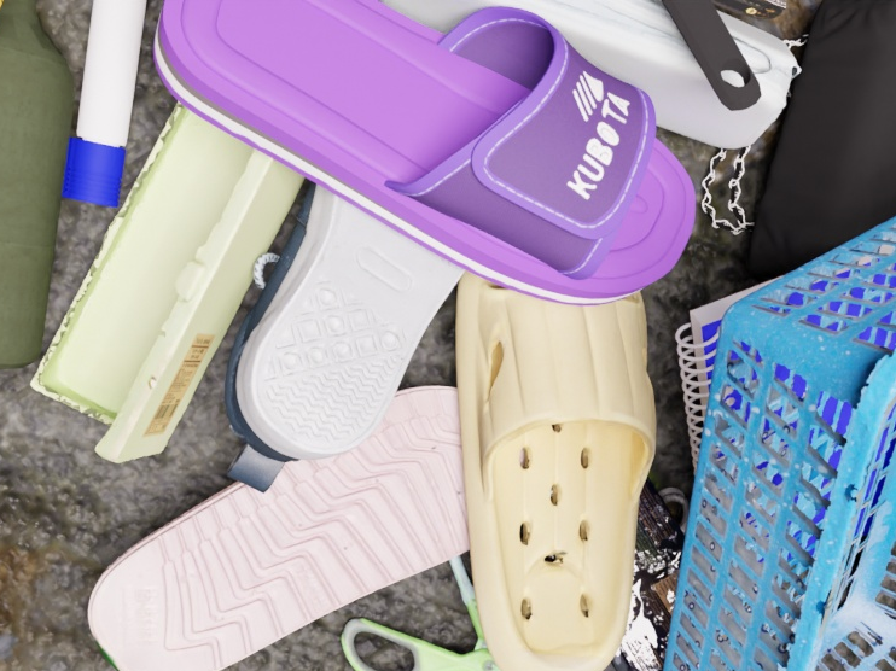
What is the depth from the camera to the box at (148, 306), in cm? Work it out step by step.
Edges: (253, 149), (96, 452)
Real size across the line of sight ≈ 16.9 cm
Size in the image = √((253 − 96)² + (452 − 149)²) = 341 px
Focal length ≈ 1110 px
Depth = focal length × real size ÷ size in the image = 1110 × 16.9 ÷ 341 = 55.0 cm
